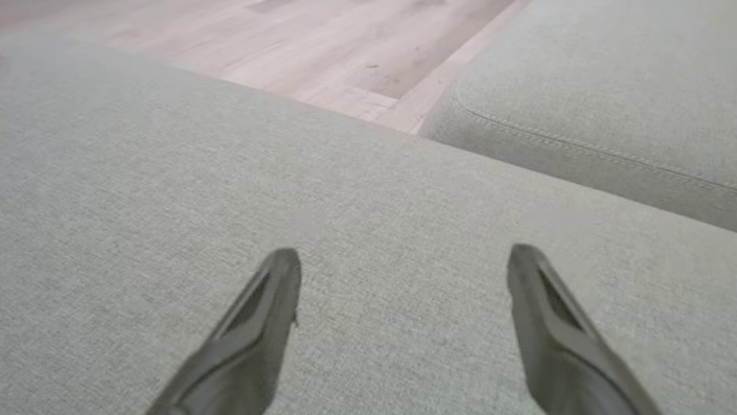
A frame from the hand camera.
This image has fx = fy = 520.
Prompt: Work out how far pixel x=672, y=369 is from the camera's viewpoint.
A: 304 mm B: 212 mm
Response: B

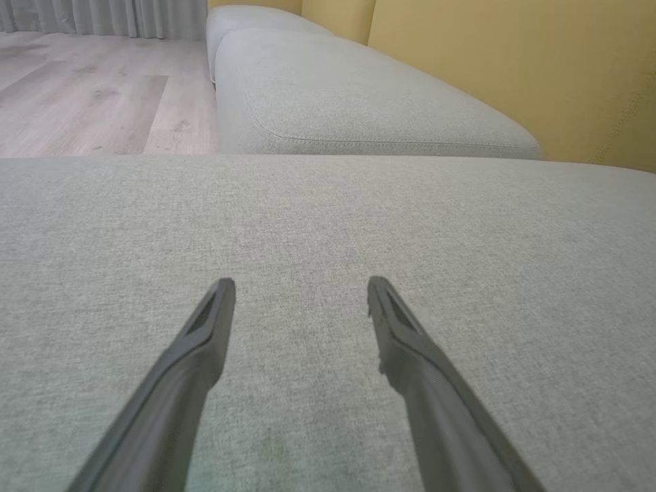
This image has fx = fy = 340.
Prompt: Work out how far pixel x=156, y=108 is from the camera's viewpoint.
A: 1466 mm B: 2223 mm
Response: A

